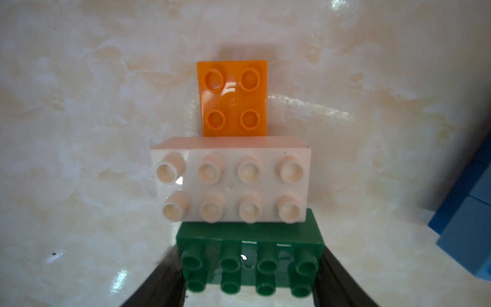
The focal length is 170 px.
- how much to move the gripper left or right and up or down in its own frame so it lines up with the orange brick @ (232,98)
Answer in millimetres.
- 7 millimetres left / 73 millimetres up
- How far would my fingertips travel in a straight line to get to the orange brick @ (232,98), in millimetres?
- ~75 millimetres
